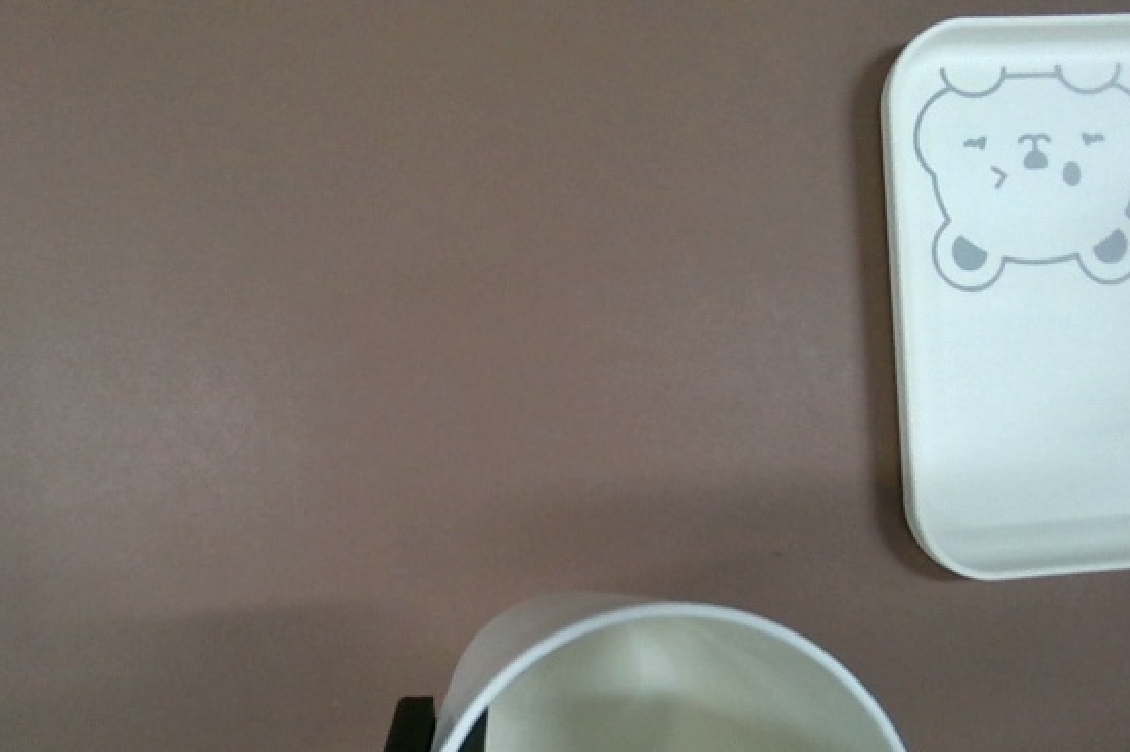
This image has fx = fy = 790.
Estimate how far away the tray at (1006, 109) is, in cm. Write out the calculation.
Real span ≈ 22.2 cm
Opposite edges: (1009, 19), (1009, 577)
Span in the image = 577 − 19 = 558 px
Distance from the camera = focal length × real span / span in the image = 790 × 22.2 / 558 = 31.4 cm
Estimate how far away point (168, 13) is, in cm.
29.5
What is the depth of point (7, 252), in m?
0.291
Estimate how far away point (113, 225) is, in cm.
29.4
